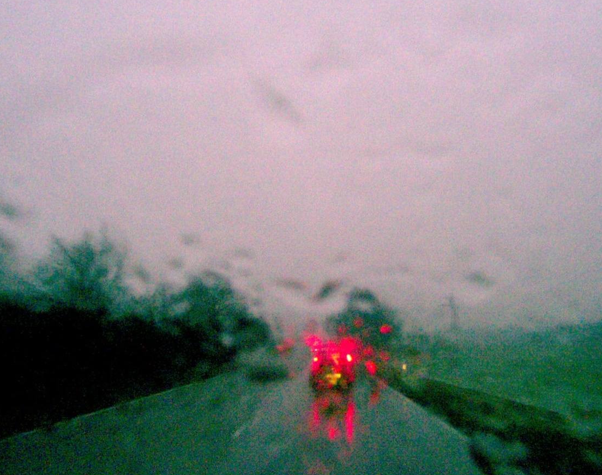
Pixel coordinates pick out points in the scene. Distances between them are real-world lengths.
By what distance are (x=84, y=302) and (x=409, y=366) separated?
703 inches

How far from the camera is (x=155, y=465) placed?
6467 mm

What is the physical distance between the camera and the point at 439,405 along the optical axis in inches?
494

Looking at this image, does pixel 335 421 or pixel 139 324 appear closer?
pixel 335 421

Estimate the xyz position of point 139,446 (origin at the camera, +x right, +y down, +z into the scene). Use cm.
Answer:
(-247, 317, 775)

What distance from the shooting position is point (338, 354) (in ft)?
56.6

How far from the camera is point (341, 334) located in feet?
56.8

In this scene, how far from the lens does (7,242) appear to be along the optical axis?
18.6m

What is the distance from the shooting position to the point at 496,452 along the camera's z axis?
6805 millimetres

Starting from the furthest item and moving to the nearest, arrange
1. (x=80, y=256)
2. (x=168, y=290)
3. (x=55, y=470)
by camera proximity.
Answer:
1. (x=168, y=290)
2. (x=80, y=256)
3. (x=55, y=470)

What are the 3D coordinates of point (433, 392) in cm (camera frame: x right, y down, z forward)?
(397, 459, 1511)

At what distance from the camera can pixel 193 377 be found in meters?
23.4

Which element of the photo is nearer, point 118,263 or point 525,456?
point 525,456

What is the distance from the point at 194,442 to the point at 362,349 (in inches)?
388

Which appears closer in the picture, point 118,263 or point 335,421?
point 335,421

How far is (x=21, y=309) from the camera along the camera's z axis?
66.1 feet

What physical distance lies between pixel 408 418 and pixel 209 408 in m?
10.0

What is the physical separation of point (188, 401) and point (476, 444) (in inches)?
354

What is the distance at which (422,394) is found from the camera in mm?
14782

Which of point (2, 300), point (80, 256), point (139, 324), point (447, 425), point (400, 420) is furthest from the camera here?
point (139, 324)

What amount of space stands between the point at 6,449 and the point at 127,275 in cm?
2090

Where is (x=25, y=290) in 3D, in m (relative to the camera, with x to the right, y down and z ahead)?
(-10.41, 2.10, 20.46)

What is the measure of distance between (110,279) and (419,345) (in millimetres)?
19239
